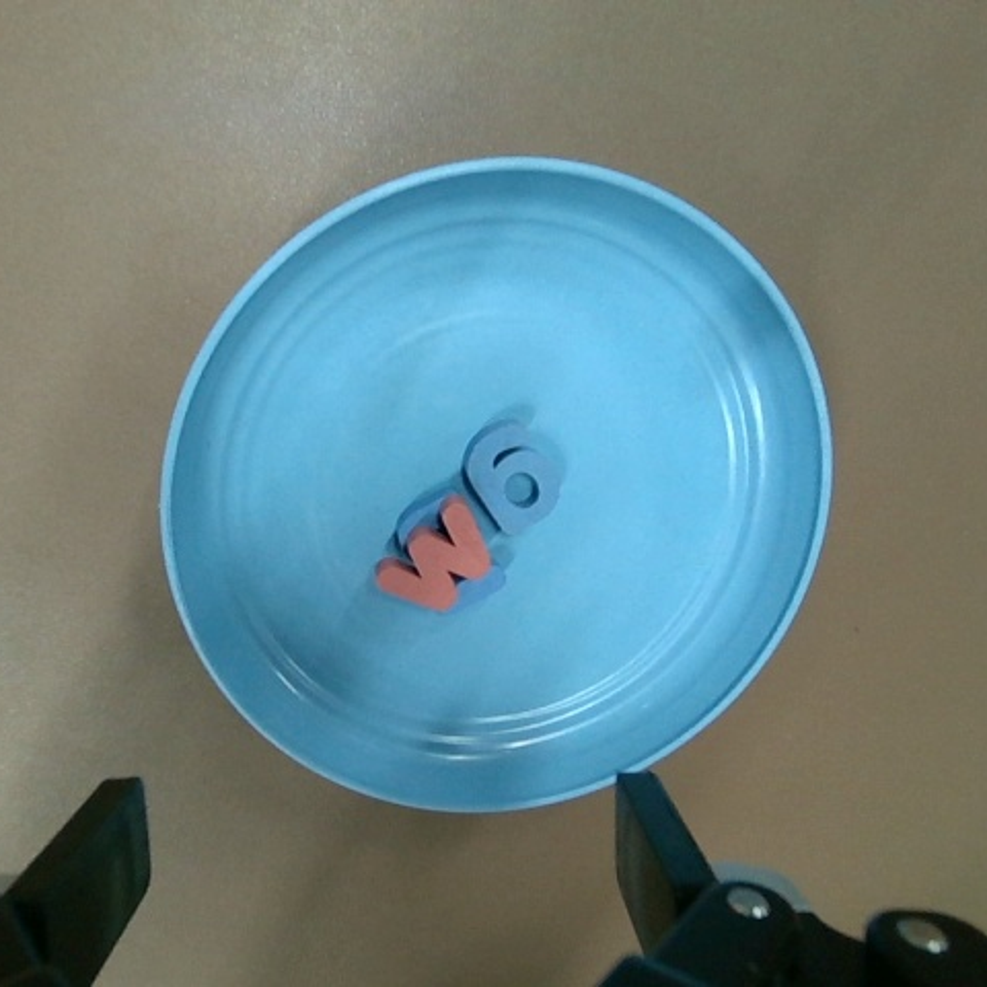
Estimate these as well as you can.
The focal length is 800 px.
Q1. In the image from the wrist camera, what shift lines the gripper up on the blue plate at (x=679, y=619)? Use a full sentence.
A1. Lining the jaws up with the blue plate requires a translation of 9.4 centimetres to the right and 0.6 centimetres up.

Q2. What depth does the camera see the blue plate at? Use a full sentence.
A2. The distance between the lens and the blue plate is 26.8 centimetres.

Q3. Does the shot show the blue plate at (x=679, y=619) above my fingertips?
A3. Yes.

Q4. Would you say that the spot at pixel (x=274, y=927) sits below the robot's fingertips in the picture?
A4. Yes.

